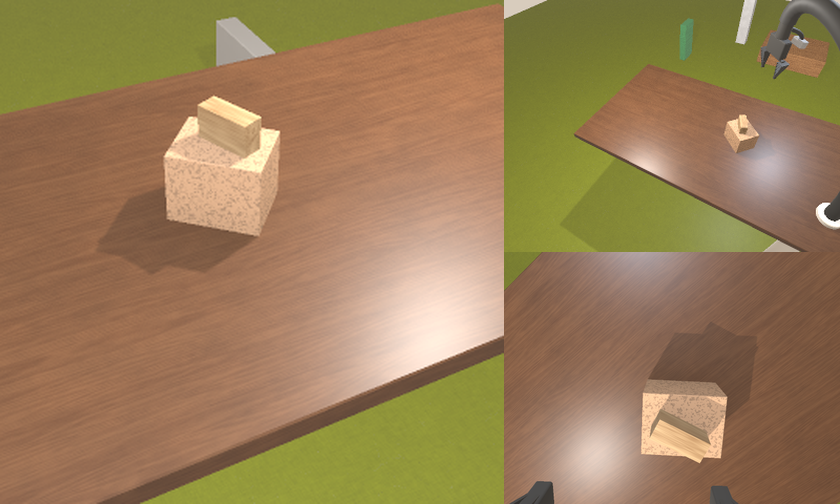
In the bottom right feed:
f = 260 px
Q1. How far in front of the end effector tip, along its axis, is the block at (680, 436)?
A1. It's 20.6 centimetres.

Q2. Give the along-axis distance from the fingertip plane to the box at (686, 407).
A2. Around 24.8 centimetres to go.

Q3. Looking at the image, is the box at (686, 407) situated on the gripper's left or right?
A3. It's right for the box at (686, 407).

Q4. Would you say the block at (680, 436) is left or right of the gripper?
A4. Right.

